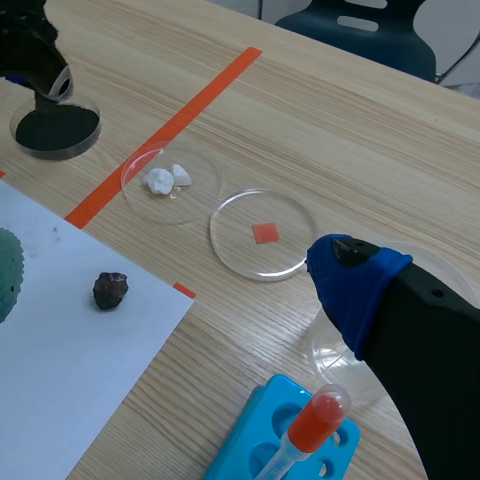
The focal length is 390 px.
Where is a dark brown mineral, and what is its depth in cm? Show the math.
Pixel: (111, 287)
Opposite edges: (110, 273), (110, 308)
Apparent span = 308 - 273 = 35 px
True span ≈ 2.6 cm
Distance = focal length * true span / apparent span = 390 * 2.6 / 35 = 29.0 cm
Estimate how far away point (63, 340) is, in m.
0.28
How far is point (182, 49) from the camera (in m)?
0.48
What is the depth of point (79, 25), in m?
0.51
